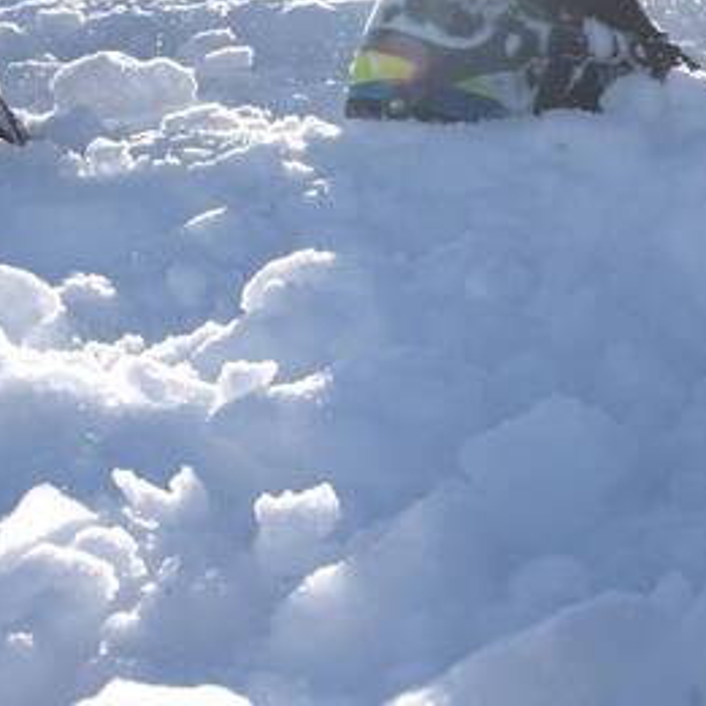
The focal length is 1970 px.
(1) Estimate the distance between the camera and the snow chunk located at (123, 87).
Solution: Roughly 1.75 m from the viewpoint.
(2) How much does the snow chunk located at (123, 87) measure along its longest side?
Solution: I'd guess 0.13 m.
